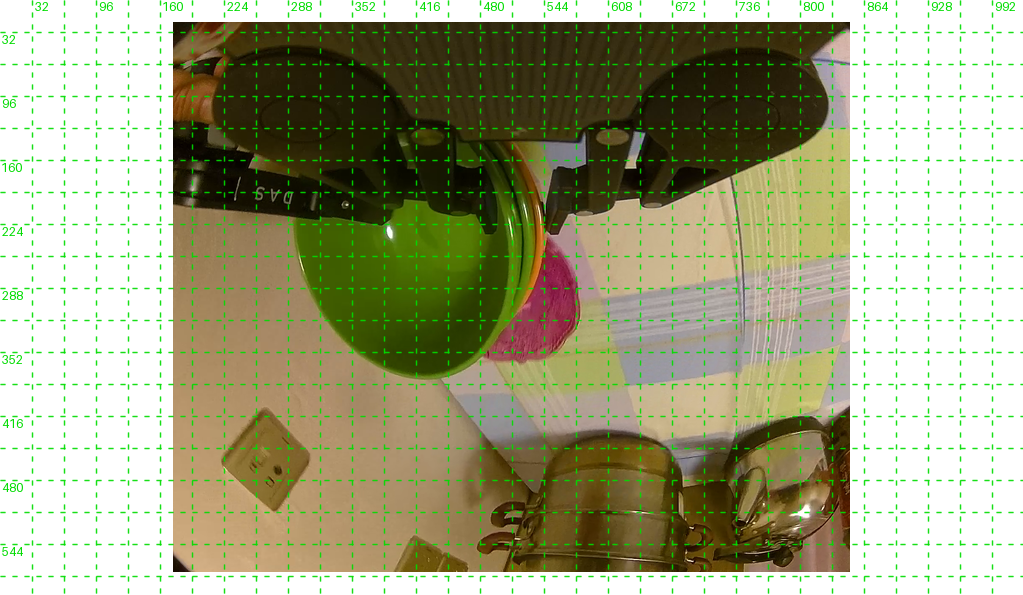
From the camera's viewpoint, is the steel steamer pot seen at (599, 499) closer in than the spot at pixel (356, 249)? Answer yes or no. No.
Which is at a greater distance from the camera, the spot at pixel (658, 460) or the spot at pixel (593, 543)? The spot at pixel (658, 460).
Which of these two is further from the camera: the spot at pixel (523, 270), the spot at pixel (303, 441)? The spot at pixel (303, 441).
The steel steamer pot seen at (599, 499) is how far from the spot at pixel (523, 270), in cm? Around 40.0 cm.
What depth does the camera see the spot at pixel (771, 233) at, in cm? Around 25.0 cm.
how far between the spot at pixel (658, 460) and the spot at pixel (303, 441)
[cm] Around 50.5 cm.
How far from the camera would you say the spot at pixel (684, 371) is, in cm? Around 37.7 cm.
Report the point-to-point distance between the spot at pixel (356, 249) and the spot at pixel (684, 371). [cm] Around 40.0 cm.
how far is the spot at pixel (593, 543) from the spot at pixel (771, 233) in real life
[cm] Around 43.5 cm.
